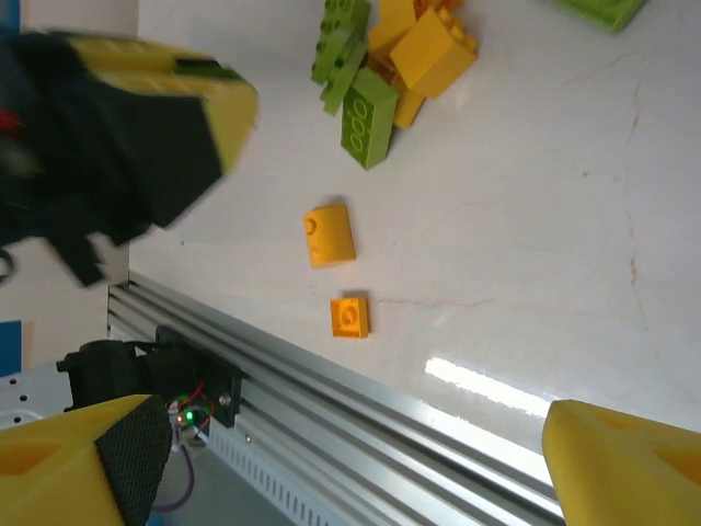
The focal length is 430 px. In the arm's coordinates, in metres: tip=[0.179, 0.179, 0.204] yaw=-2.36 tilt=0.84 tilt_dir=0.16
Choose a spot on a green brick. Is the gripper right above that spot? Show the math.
Green brick: pixel (370, 99)
Spot straight below the gripper: (587, 321)
Error right in the image ≈ -0.112 m
Error up in the image ≈ 0.134 m
Image right, in the arm's axes = (cos(yaw), sin(yaw)) = (cos(-2.36), sin(-2.36)) = (-0.710, -0.704)
Image up, in the arm's axes = (-sin(yaw), cos(yaw)) = (0.704, -0.710)
Move = error right * image right + error up * image up = -0.112 * (-0.710, -0.704) + 0.134 * (0.704, -0.710) = (0.174, -0.016) m
Target = tip + move = (0.179, 0.179) + (0.174, -0.016) = (0.353, 0.163) m
Length of the move = sqrt(0.174^2 + (-0.016)^2) = 0.175 m
Lined up (within 0.02 m)? 0.175 >= 0.02, so no
